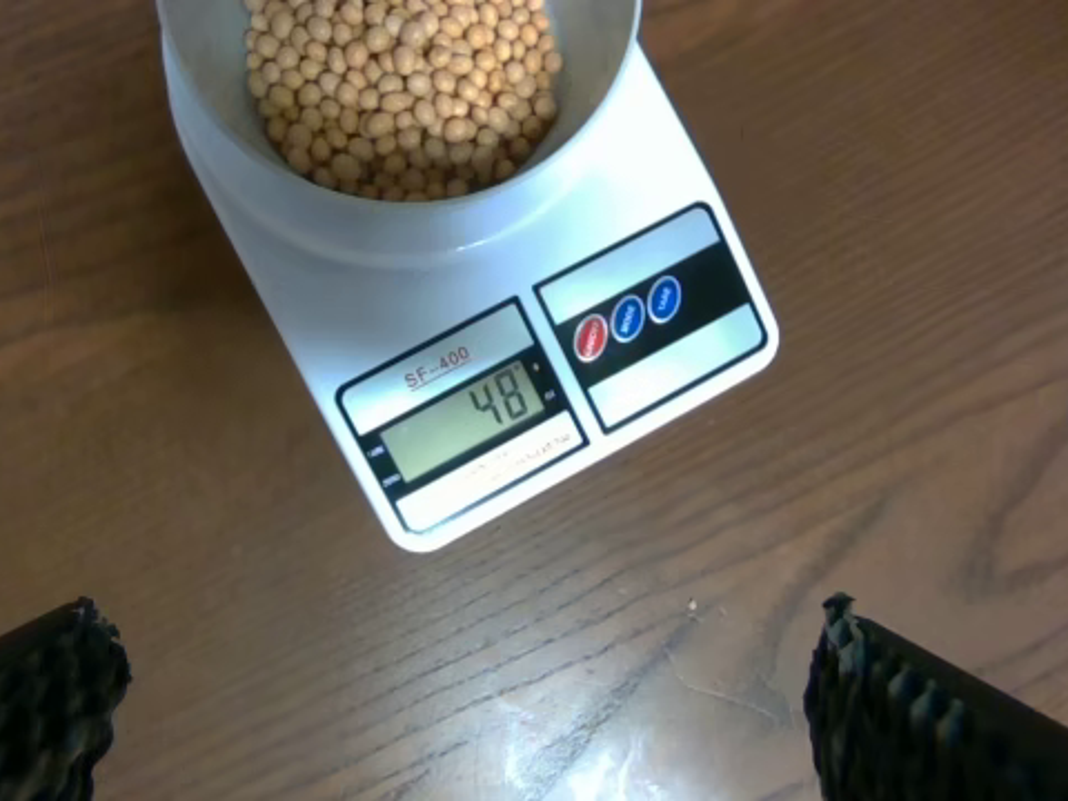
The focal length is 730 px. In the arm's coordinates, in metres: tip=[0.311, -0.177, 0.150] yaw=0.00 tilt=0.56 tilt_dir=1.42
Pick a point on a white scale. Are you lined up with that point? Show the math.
White scale: pixel (492, 366)
Spot straight below the gripper: (425, 544)
Error right in the picture ≈ 0.021 m
Error up in the picture ≈ 0.058 m
Picture right, in the arm's axes = (cos(yaw), sin(yaw)) = (cos(0.00), sin(0.00)) = (1.000, 0.000)
Picture up, in the arm's axes = (-sin(yaw), cos(yaw)) = (0.000, 1.000)
Move = error right × picture right + error up × picture up = 0.021 × (1.000, 0.000) + 0.058 × (0.000, 1.000) = (0.021, 0.058) m
Goal = tip + move = (0.311, -0.177) + (0.021, 0.058) = (0.332, -0.119) m
Distance to move = √(0.021² + 0.058²) = 0.062 m
Lined up (within 0.02 m)? 0.062 ≥ 0.02, so no
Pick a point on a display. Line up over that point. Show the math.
Display: pixel (481, 410)
Spot straight below the gripper: (425, 544)
Error right in the picture ≈ 0.017 m
Error up in the picture ≈ 0.044 m
Picture right, in the arm's axes = (cos(yaw), sin(yaw)) = (cos(0.00), sin(0.00)) = (1.000, 0.000)
Picture up, in the arm's axes = (-sin(yaw), cos(yaw)) = (0.000, 1.000)
Move = error right × picture right + error up × picture up = 0.017 × (1.000, 0.000) + 0.044 × (0.000, 1.000) = (0.017, 0.044) m
Goal = tip + move = (0.311, -0.177) + (0.017, 0.044) = (0.328, -0.133) m
Distance to move = √(0.017² + 0.044²) = 0.047 m
Already lined up (within 0.02 m)? 0.047 ≥ 0.02, so no
